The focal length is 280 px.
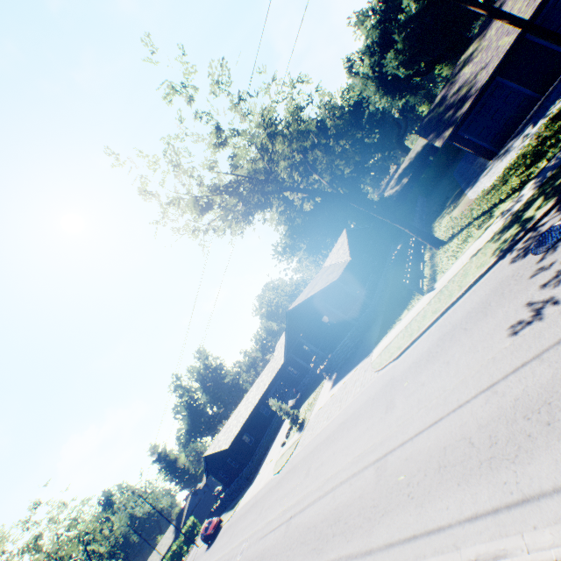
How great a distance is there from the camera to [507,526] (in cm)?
466

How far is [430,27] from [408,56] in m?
5.36

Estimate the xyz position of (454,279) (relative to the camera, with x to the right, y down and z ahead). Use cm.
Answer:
(790, -6, 1274)

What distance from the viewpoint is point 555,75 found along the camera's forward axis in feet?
55.0

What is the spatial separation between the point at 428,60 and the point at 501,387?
52615 mm

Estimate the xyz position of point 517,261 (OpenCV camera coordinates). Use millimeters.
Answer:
(7680, -610, 9086)

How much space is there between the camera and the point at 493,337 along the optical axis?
7906 millimetres

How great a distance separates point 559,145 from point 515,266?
21.4ft

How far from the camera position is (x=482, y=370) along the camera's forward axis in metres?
7.50

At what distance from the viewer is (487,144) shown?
19.3m

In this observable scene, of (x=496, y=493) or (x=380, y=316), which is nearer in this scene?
(x=496, y=493)

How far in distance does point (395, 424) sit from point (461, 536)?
15.7ft

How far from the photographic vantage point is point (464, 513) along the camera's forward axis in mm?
5527

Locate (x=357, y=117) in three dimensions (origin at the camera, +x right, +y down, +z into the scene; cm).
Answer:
(1274, -2701, 4659)

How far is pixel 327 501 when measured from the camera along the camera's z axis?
11.3 meters

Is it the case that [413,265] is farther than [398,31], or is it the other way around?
[398,31]

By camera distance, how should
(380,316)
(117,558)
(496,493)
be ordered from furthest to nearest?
(117,558) → (380,316) → (496,493)

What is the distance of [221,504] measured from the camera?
39250 mm

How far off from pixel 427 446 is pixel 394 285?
18.4 metres

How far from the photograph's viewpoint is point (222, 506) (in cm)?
3941

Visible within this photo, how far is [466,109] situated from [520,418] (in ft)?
65.3

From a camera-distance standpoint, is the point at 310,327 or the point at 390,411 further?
the point at 310,327

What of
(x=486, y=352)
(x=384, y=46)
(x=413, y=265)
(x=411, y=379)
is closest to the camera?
(x=486, y=352)
